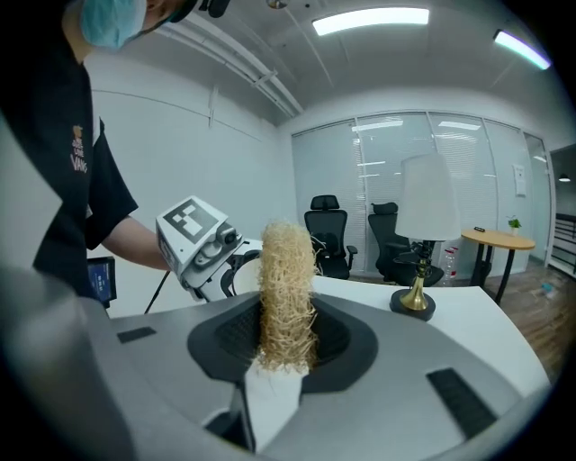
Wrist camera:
Query: Is the tan fibre scrubber at (286,301) more remote from the camera than the surface at (209,258)? Yes or no?
Result: no
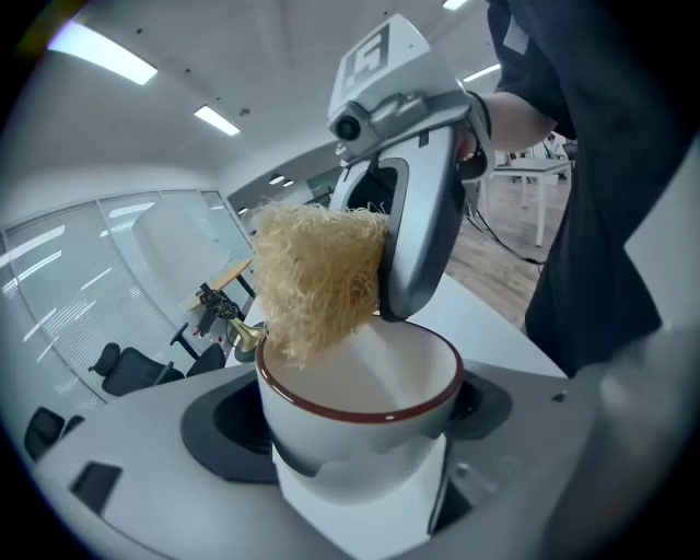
Query: Is the loofah scrubber at (317,279) more remote from the camera than the surface at (281,194)? Yes or no?
Result: no
